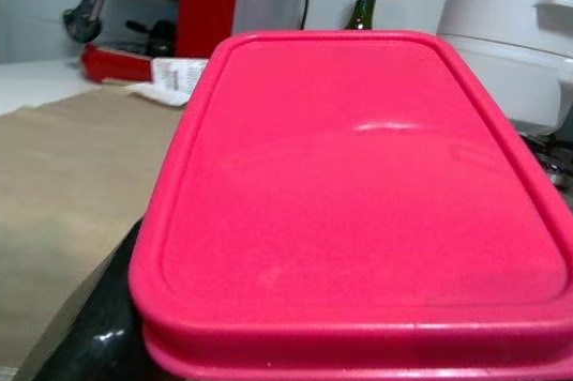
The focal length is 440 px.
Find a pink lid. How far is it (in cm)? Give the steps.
Position in the image: (370, 192)
Opposite edges: (147, 208), (569, 208)
Apparent span = 569 - 147 = 422 px
Actual span ≈ 6.1 cm
Distance = focal length × actual span / apparent span = 440 × 6.1 / 422 = 6.4 cm
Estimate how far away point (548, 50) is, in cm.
48.4
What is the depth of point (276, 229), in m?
0.062
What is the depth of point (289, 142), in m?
0.073
